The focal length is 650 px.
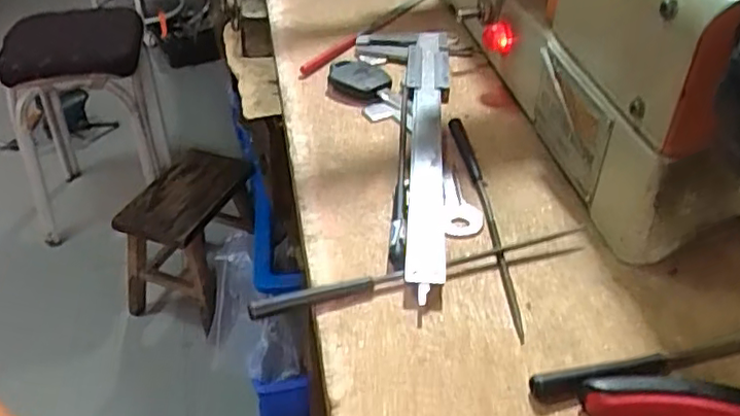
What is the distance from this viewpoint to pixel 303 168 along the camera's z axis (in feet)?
1.025

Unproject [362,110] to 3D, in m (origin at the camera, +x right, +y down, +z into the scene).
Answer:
(-0.004, -0.052, 0.348)

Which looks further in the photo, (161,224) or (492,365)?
(161,224)

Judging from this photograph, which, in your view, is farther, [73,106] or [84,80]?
[73,106]

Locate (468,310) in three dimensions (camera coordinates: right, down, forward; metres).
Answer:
(0.037, 0.038, 0.242)

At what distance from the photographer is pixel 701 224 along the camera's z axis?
253 millimetres

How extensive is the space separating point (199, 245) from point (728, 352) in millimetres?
1151

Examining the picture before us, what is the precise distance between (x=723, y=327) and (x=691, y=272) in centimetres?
2.9

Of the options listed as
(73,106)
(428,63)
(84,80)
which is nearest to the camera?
(428,63)

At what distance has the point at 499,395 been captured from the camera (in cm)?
21.3

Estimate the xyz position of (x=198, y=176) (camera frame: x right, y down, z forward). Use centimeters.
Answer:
(-34.5, -6.3, 130.9)

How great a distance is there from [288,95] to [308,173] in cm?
7.0

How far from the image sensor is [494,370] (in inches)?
8.70

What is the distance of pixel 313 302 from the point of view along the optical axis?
0.789 feet

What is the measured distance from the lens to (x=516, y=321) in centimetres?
23.8

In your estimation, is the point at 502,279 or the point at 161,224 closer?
the point at 502,279

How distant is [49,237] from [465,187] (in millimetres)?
1481

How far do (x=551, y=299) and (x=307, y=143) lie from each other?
14.4cm

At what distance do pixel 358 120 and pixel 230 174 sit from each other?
3.279 feet

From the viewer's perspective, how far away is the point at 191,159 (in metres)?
1.367

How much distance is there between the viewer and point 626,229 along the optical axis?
26.0cm

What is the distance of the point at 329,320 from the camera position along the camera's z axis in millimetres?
238

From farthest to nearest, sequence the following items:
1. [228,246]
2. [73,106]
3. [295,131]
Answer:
[73,106]
[228,246]
[295,131]
